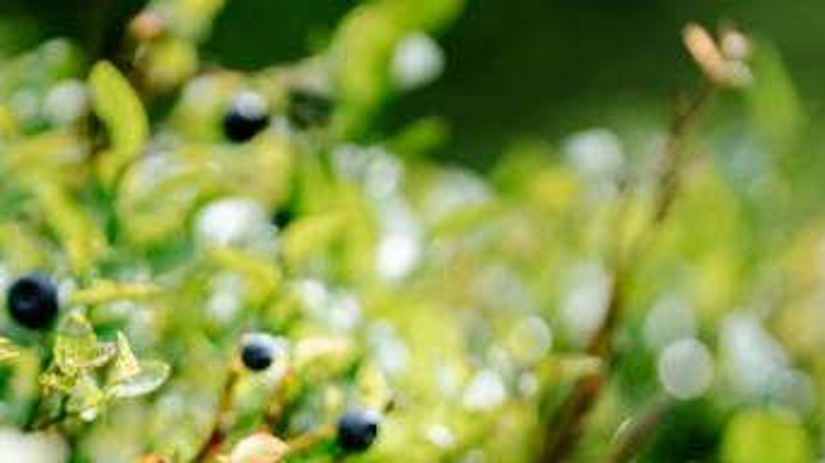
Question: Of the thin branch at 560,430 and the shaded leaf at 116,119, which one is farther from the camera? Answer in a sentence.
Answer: My answer is the thin branch.

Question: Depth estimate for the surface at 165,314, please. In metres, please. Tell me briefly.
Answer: Roughly 0.307 metres.

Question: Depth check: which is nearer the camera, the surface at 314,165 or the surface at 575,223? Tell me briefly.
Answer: The surface at 314,165, I think.

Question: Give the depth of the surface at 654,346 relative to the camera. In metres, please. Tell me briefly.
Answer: Close to 0.388 metres.

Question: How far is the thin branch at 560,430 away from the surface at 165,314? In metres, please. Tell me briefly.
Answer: Around 0.071 metres.

